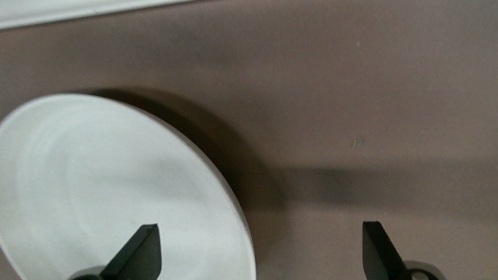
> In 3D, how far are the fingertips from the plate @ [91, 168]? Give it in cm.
13.9 cm
